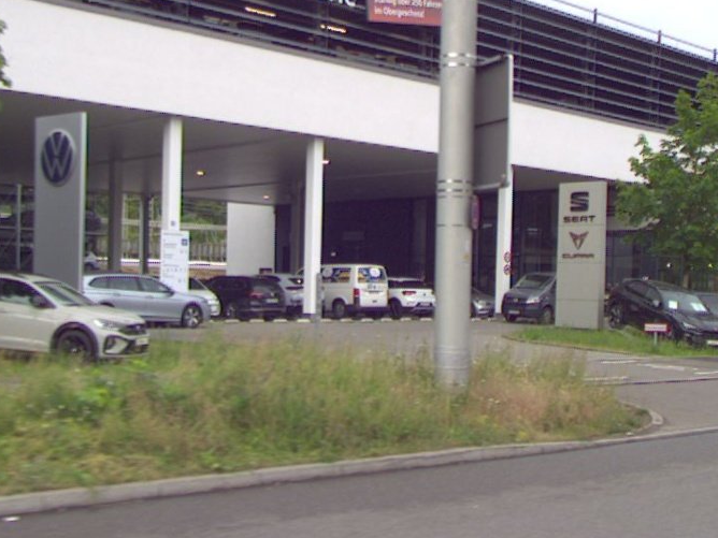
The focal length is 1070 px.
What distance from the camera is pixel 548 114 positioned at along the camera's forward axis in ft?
146

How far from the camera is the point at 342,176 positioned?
50940mm

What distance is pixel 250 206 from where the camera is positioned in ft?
235

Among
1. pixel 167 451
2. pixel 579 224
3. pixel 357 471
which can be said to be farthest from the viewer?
pixel 579 224

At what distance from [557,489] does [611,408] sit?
5130 mm

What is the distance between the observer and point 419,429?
38.3 ft

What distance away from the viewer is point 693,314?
3040 cm

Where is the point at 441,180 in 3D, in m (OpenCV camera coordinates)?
(1.05, -1.09, 13.91)

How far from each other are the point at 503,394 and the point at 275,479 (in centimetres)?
475

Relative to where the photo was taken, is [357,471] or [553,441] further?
[553,441]

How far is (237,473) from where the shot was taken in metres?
9.29

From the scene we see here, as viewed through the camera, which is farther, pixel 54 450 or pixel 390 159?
pixel 390 159

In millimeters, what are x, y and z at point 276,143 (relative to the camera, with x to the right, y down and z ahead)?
(-3043, -4419, 39273)

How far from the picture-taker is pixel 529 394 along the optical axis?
1363cm

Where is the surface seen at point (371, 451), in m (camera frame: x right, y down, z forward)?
(0.12, 1.77, 10.65)

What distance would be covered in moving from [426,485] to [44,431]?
11.1 ft

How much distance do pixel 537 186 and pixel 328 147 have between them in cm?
1760

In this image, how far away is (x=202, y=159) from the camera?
4496 cm

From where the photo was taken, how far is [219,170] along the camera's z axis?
162 feet

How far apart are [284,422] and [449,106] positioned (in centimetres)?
504

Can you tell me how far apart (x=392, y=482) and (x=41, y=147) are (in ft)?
48.8

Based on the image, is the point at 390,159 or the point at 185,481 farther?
the point at 390,159

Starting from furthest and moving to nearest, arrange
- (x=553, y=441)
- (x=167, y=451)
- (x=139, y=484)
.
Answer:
1. (x=553, y=441)
2. (x=167, y=451)
3. (x=139, y=484)
